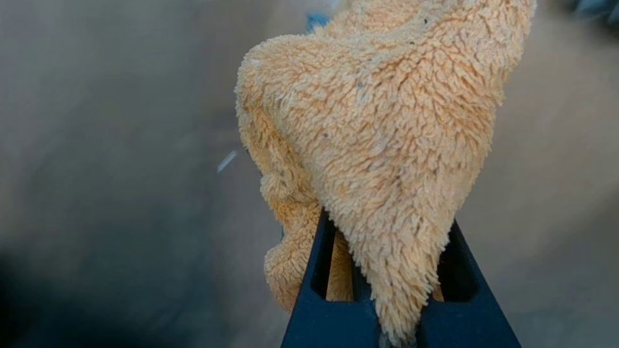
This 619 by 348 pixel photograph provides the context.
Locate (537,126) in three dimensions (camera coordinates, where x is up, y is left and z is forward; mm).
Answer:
(49, -238, 413)

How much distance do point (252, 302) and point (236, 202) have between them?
136 millimetres

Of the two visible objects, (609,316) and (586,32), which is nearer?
(586,32)

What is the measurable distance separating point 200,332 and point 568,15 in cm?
52.3

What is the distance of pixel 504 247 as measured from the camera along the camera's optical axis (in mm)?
486

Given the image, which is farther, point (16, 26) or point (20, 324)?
point (20, 324)

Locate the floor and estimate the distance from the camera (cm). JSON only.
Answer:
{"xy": [96, 116], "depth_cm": 38.4}

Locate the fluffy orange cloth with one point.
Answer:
[383, 116]

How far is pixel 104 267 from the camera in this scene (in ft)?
1.504

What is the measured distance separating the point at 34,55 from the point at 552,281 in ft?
1.988

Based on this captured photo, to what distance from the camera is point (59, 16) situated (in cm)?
34.6

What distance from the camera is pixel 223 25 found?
35.3 centimetres

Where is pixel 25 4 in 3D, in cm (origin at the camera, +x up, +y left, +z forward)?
(13.0, 21.7, 34.1)

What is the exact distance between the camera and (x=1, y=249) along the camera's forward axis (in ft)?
1.441

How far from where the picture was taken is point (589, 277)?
0.505 meters

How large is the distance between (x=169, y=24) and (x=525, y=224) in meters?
0.430

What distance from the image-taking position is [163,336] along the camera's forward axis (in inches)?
19.96

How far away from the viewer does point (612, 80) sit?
39.3 cm
